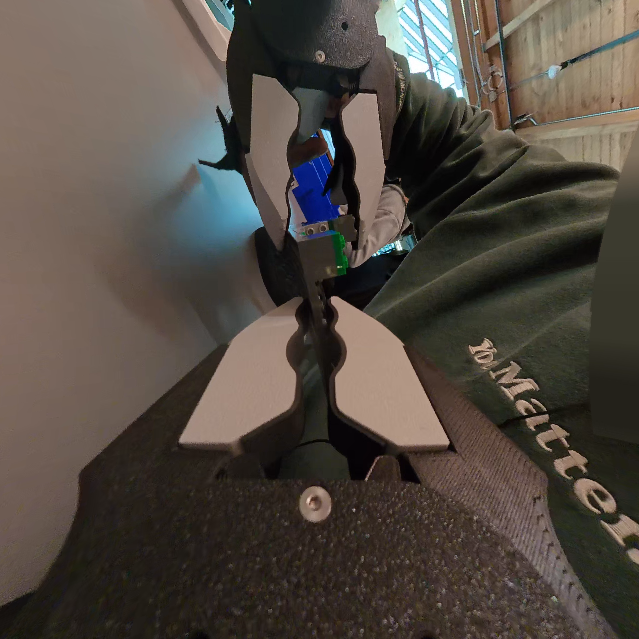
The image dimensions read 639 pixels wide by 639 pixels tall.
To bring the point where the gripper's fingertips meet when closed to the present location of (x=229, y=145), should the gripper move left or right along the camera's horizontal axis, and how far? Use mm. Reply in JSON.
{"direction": "left", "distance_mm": 58}

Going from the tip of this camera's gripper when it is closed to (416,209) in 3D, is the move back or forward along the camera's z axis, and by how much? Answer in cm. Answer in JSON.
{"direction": "forward", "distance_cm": 22.9}

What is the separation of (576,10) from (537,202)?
4.53 meters

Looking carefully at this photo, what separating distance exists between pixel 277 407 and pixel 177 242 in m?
0.18

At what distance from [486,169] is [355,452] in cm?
35.6

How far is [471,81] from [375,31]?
5.67 m

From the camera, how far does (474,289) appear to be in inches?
8.77

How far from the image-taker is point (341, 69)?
0.15 meters

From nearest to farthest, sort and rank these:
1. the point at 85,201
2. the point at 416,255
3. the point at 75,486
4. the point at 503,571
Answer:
the point at 503,571 < the point at 75,486 < the point at 85,201 < the point at 416,255

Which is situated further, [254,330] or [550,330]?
[550,330]

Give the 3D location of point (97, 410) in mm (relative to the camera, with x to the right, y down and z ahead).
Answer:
(-94, 39, 114)

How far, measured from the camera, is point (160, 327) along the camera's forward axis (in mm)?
158

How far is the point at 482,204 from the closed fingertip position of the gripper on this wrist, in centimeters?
25.3

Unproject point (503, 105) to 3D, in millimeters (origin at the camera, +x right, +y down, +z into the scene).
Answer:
(2777, -3228, 4041)

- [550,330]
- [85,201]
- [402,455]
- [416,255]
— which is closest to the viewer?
[402,455]

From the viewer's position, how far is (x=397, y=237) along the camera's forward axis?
1.19 m

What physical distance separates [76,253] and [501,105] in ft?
19.18

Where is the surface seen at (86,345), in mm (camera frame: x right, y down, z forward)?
(-103, 11, 119)

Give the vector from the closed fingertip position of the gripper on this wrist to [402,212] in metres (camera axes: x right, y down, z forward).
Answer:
(0.345, -0.432, 0.964)

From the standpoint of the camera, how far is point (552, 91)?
3.32 metres

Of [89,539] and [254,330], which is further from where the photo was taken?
[254,330]

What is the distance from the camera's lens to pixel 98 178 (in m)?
0.16

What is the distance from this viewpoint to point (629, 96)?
8.292ft

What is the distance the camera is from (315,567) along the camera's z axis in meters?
0.04

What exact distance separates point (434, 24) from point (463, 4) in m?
1.04

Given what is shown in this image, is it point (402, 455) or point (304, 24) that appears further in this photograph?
point (304, 24)

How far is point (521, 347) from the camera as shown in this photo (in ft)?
0.57
